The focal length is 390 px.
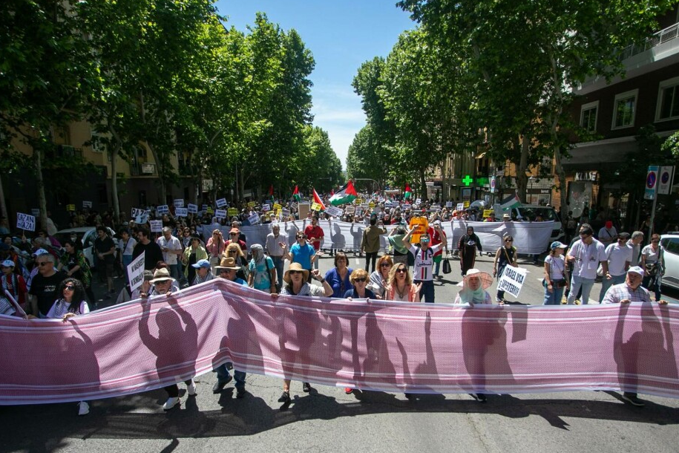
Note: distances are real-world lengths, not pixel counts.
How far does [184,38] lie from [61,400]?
16.7m

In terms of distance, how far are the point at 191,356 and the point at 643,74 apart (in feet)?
75.7

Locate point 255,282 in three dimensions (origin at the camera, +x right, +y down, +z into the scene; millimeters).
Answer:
(-1318, 881, 6163)

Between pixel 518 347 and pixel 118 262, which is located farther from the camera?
pixel 118 262

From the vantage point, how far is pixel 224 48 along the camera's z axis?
24388 millimetres

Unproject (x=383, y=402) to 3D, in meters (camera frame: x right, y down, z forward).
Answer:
(0.51, 2.05, 4.55)

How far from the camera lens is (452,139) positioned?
33.6 meters

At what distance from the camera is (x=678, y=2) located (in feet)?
53.1

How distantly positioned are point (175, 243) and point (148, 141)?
41.4 feet

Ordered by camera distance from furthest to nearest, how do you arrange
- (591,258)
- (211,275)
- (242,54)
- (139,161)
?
(139,161) > (242,54) > (591,258) > (211,275)

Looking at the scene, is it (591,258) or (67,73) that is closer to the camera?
(591,258)

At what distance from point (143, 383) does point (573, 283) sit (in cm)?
742

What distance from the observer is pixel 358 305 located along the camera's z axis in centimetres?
456

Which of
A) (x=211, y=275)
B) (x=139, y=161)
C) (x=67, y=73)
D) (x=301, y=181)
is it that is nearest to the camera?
(x=211, y=275)

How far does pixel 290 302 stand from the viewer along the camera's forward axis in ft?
15.2

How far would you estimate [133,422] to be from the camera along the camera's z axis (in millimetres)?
4243

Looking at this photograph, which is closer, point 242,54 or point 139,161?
point 242,54

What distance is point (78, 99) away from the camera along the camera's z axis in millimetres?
12232

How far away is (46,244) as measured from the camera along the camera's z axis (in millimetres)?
9094

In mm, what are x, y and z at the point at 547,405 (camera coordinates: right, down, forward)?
(2351, 2027, 4429)

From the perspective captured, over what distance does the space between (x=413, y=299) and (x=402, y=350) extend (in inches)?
32.8

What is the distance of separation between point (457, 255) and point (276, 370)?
1115 cm

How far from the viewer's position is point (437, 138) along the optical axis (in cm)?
3654
